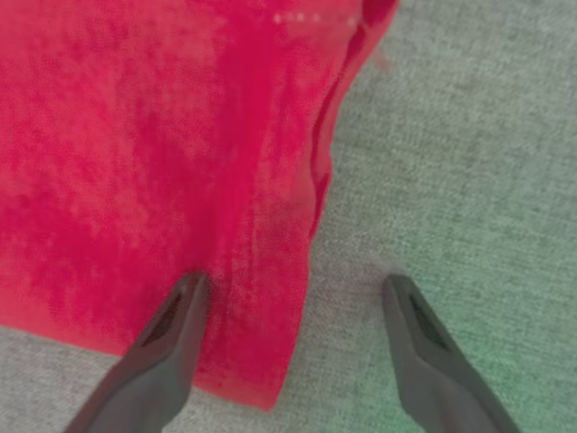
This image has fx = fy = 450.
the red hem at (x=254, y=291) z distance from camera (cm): 9.7
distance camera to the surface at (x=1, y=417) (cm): 11.0
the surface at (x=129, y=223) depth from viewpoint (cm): 9.7
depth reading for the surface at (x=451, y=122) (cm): 9.6
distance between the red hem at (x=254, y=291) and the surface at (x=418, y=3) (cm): 7.1
